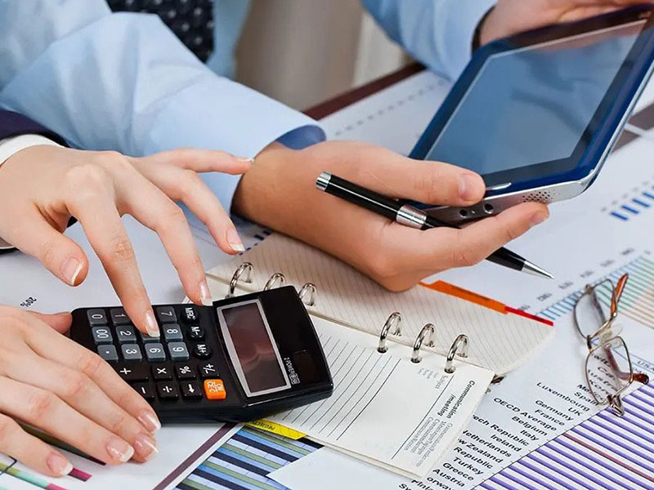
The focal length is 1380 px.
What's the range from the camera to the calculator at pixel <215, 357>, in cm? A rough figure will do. 66 centimetres
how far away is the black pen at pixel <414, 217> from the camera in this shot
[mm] 743 millimetres
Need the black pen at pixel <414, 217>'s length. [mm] 139 millimetres
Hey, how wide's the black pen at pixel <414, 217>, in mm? 10 millimetres
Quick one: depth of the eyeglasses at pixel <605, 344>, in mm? 734 millimetres
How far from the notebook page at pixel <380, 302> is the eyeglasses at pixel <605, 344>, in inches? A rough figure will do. 5 inches
